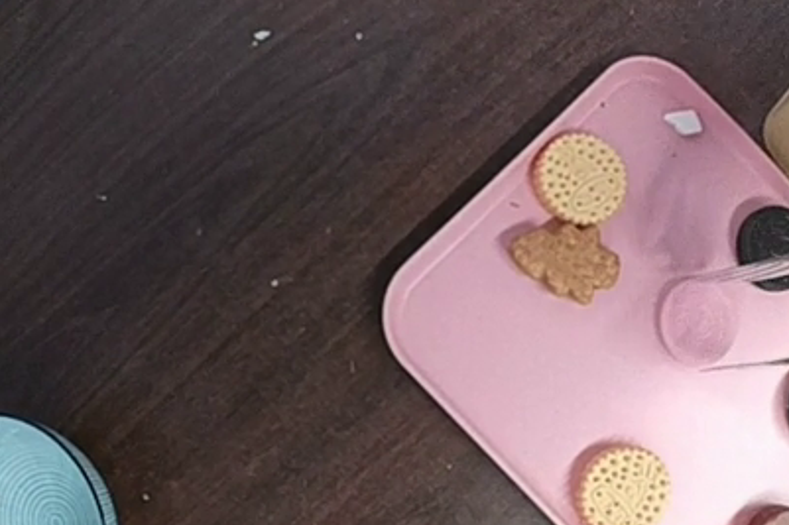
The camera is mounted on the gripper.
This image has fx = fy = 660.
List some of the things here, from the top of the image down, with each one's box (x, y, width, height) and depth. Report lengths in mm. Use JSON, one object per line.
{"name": "round beige cookie", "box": [531, 132, 97, 94], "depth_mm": 314}
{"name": "brown leaf-shaped cookie", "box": [510, 222, 110, 83], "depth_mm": 308}

